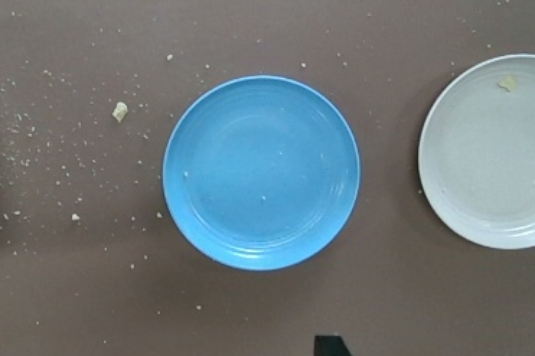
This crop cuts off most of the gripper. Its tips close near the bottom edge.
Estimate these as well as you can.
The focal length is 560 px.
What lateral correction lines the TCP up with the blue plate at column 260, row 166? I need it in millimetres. 85 mm right.
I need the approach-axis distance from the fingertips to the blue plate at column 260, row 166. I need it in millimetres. Approx. 413 mm.
